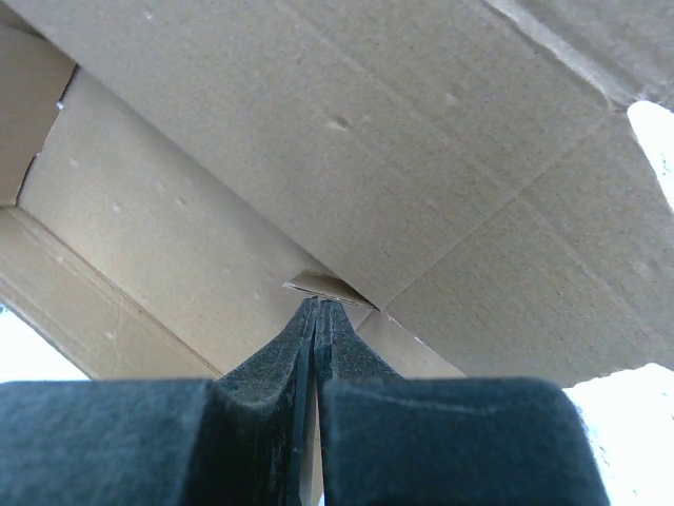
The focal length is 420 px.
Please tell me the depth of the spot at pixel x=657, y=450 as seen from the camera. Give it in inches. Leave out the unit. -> 9.0
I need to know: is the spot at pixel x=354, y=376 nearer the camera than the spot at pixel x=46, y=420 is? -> no
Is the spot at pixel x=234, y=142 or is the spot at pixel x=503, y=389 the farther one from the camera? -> spot at pixel x=234, y=142
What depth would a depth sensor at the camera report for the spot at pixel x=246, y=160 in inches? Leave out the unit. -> 6.0
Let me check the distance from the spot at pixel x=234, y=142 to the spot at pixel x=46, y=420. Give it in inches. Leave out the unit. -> 5.2
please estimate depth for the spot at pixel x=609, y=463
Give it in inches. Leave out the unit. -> 8.8
